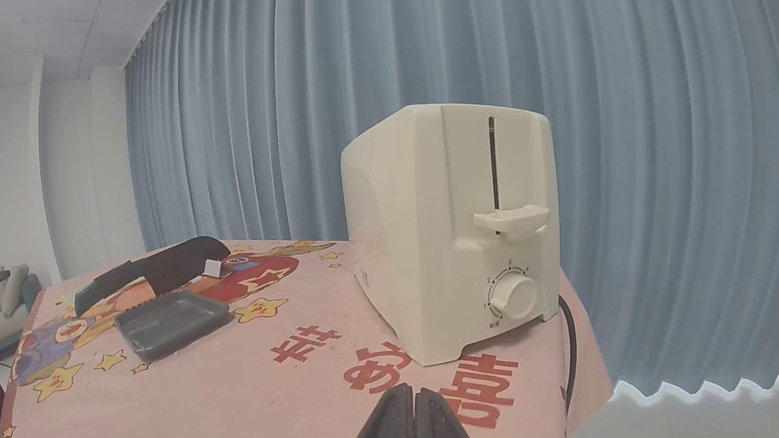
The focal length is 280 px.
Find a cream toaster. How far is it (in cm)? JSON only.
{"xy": [450, 189], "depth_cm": 15.6}
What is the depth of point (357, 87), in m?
0.984
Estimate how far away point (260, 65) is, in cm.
113.8
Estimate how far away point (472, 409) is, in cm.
13.7
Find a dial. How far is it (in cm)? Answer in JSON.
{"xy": [514, 295], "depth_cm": 16.7}
